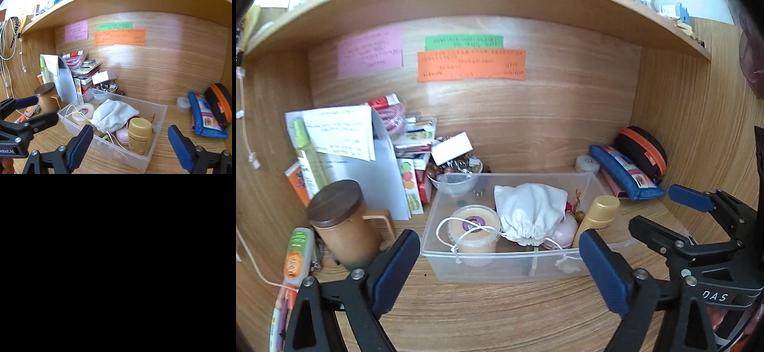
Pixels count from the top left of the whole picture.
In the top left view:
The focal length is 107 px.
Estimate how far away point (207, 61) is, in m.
0.30
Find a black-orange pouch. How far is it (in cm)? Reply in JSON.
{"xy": [220, 101], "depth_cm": 22.6}
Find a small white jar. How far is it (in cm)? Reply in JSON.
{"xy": [183, 104], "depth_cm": 36.6}
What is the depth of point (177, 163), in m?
0.20
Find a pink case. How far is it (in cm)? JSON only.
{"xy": [122, 136], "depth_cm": 23.9}
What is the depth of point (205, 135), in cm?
22.3
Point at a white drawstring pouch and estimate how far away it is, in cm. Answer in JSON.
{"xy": [114, 115], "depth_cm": 23.2}
